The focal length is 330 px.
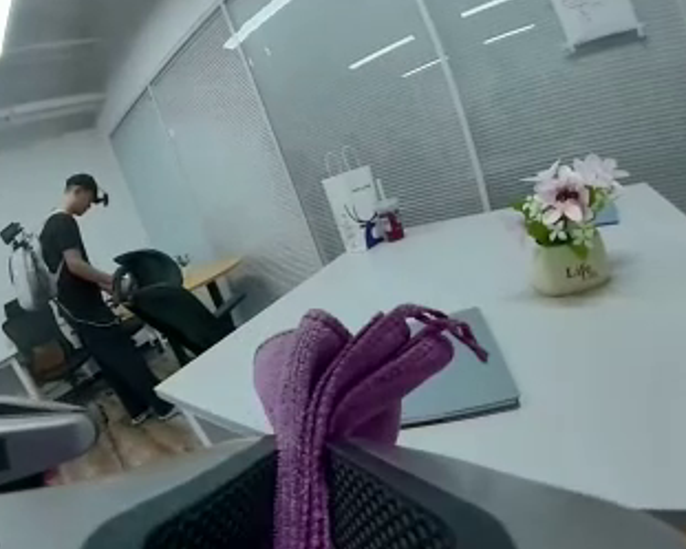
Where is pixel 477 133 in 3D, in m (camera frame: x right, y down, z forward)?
(0.627, -0.647, 1.442)

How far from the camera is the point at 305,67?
1.715 m

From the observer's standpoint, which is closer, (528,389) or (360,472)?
(360,472)

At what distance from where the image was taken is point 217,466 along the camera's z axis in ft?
0.257

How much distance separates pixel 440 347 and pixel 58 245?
2171mm

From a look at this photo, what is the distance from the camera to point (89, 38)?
85.55 inches

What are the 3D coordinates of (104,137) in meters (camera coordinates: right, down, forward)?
(-2.742, -1.633, 3.161)

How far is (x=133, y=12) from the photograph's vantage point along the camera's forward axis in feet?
6.928

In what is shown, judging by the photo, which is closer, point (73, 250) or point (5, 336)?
point (73, 250)

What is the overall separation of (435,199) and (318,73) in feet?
3.109

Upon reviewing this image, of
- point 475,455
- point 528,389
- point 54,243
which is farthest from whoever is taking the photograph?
point 54,243

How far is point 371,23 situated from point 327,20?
0.263 m

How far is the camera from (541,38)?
1.129m

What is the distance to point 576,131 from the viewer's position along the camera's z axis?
3.998 ft

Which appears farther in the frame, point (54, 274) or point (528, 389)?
point (54, 274)

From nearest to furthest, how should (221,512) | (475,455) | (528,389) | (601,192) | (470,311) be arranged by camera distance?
1. (221,512)
2. (475,455)
3. (528,389)
4. (601,192)
5. (470,311)

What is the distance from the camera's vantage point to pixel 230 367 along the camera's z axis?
0.627m

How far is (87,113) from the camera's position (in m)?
2.991

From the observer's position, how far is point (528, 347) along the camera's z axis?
401 millimetres

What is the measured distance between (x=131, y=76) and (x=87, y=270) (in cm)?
216.8

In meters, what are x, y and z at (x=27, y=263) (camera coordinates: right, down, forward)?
(-1.892, -0.077, 1.502)

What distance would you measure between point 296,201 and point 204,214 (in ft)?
3.524

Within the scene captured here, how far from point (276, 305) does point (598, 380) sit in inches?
29.99
